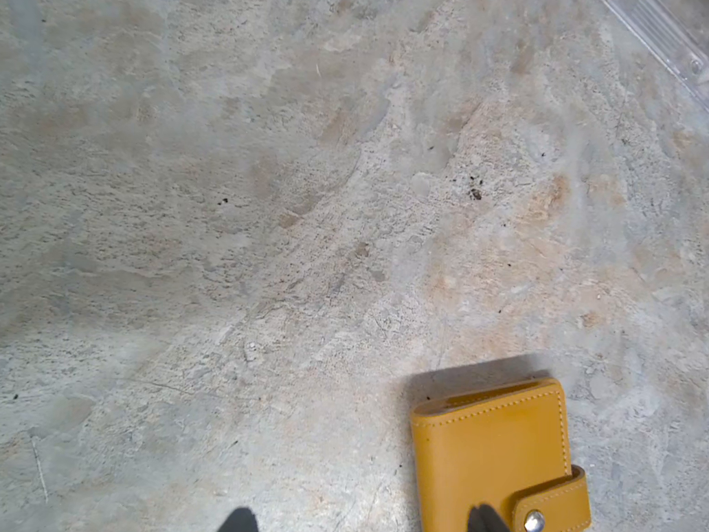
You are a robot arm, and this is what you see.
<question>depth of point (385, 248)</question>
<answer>7.9 in</answer>
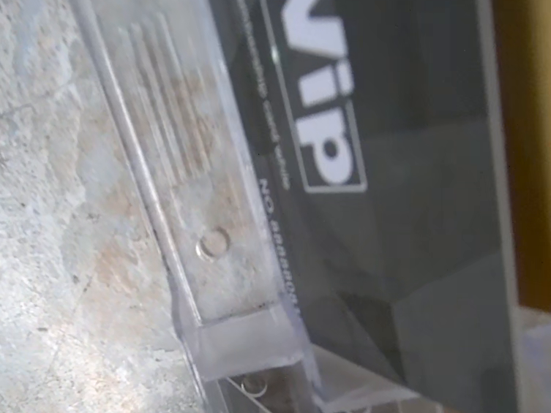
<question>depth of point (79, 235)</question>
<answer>5.1 in</answer>
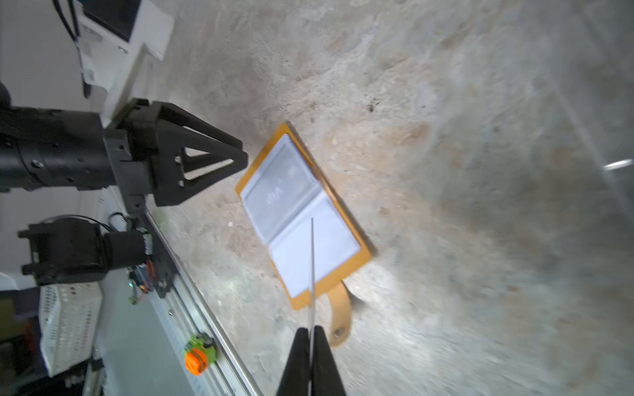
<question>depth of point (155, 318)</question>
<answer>16.6 in</answer>
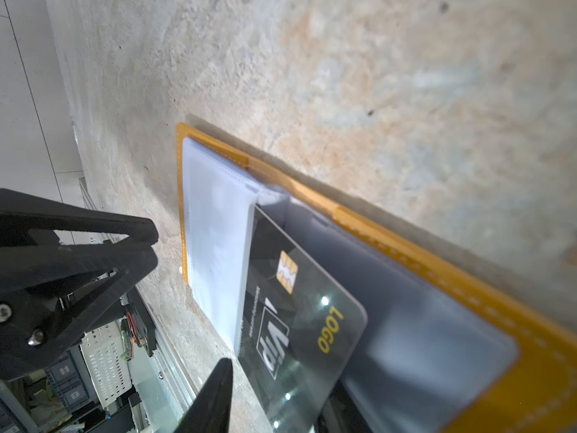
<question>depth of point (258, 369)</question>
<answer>4.2 in</answer>
